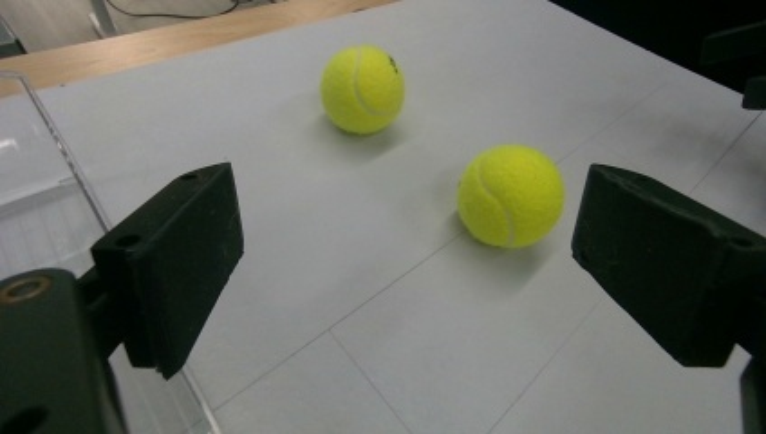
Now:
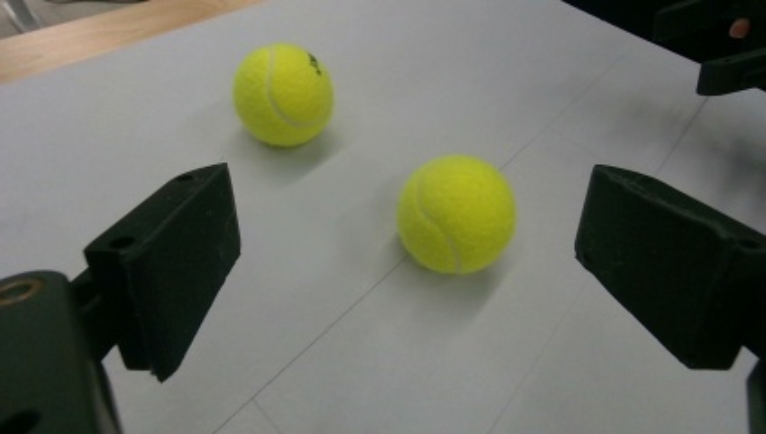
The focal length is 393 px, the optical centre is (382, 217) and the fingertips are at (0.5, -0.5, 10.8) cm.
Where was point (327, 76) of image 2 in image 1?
[402, 75]
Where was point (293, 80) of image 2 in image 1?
[375, 75]
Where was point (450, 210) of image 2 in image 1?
[509, 186]
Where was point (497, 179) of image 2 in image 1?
[550, 167]
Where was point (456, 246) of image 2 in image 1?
[511, 217]
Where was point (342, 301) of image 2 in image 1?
[404, 262]
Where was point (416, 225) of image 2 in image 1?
[477, 198]
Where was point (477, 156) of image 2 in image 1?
[532, 148]
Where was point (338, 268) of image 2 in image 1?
[402, 236]
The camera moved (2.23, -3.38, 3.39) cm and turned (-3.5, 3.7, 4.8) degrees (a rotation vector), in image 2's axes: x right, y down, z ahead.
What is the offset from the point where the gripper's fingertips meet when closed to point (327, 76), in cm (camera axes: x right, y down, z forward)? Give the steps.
Match in image 1: (402, 75)
Lens distortion: small
With the camera's turn undone = (402, 75) rotated by (3.5, -3.7, -4.8) degrees = (364, 47)
Parallax in x = 364 − 327 = 37 px
Pixels from centre = 364 − 382 = -18 px
Depth = (focal length × move right − pixels from centre × move ahead) / parallax = (393 × 2.23 − (-18) × 3.39) / 37 = (876.39 − (-61.02)) / 37 = 937.41 / 37 = 25.3 cm
Right of the camera = (x − centre x) × depth / focal length = (327 − 382) × 25.3 / 393 = -3.5 cm
Down from the camera = (y − centre y) × depth / focal length = (76 − 217) × 25.3 / 393 = -9.1 cm
From the fingertips = (right, down, depth) − fingertips = (-3.5, -9.1, 25.3) − (0.5, -0.5, 10.8) = (-4.0, -8.6, 14.5) cm
Between the fingers? no
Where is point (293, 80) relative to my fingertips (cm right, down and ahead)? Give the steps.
Match in image 1: (375, 75)
Lens distortion: small
With the camera's turn undone = (375, 75) rotated by (3.5, -3.7, -4.8) degrees = (336, 49)
Parallax in x = 336 − 293 = 43 px
Pixels from centre = 336 − 382 = -46 px
Depth = (focal length × move right − pixels from centre × move ahead) / parallax = (393 × 2.23 − (-46) × 3.39) / 43 = (876.39 − (-155.94)) / 43 = 1032.33 / 43 = 24.0 cm
Right of the camera = (x − centre x) × depth / focal length = (293 − 382) × 24.0 / 393 = -5.4 cm
Down from the camera = (y − centre y) × depth / focal length = (80 − 217) × 24.0 / 393 = -8.4 cm
From the fingertips = (right, down, depth) − fingertips = (-5.4, -8.4, 24.0) − (0.5, -0.5, 10.8) = (-5.9, -7.9, 13.2) cm
Between the fingers? no
